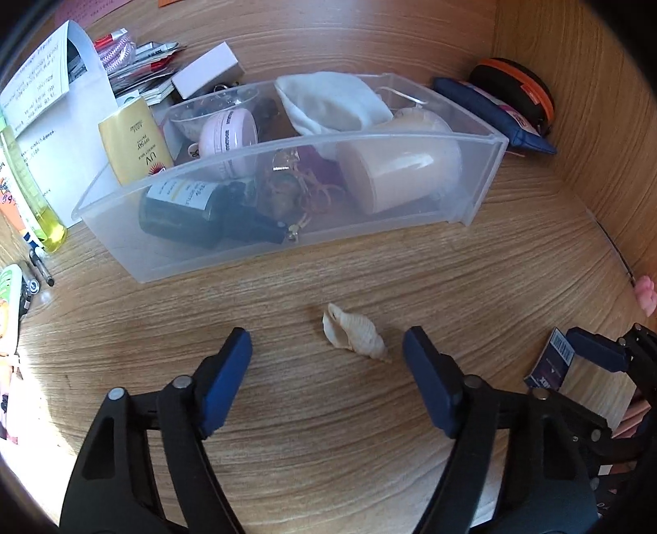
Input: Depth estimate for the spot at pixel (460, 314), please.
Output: 5.1 inches from the camera.
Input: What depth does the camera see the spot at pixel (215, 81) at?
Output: It's about 7.8 inches away.
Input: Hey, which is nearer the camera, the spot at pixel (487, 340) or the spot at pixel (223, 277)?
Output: Looks like the spot at pixel (487, 340).
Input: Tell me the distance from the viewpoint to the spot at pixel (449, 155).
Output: Maybe 4.7 inches.
